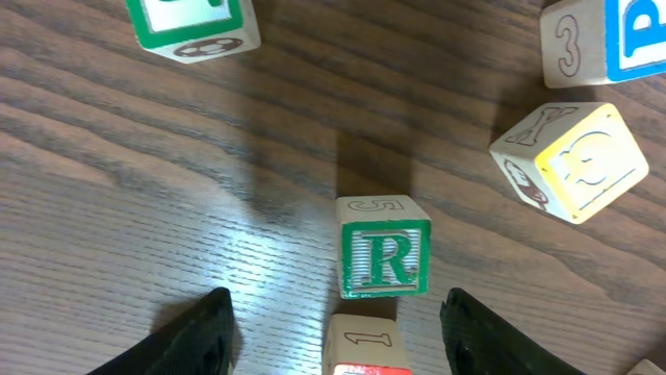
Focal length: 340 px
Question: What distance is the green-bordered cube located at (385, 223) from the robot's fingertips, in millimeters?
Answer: 31

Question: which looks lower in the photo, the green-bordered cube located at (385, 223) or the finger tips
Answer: the finger tips

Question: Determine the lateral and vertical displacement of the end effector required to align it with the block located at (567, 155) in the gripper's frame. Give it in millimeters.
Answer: right 75, up 34

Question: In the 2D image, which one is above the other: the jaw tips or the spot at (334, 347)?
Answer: the jaw tips

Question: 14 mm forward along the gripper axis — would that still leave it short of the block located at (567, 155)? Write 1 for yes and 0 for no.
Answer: 1

